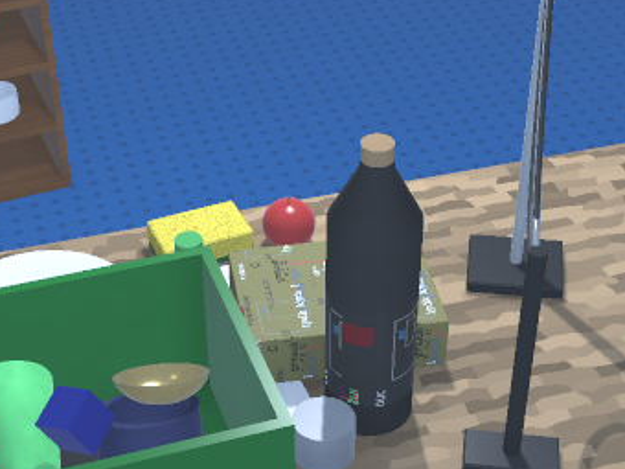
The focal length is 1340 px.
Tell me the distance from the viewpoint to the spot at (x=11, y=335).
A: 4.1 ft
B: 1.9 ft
A
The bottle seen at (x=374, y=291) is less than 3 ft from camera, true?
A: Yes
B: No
B
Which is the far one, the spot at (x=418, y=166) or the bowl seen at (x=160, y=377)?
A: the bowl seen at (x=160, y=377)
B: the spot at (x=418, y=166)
B
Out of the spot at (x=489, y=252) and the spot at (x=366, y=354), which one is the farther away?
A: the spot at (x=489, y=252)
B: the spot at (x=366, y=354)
A
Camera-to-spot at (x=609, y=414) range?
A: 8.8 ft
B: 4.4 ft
B
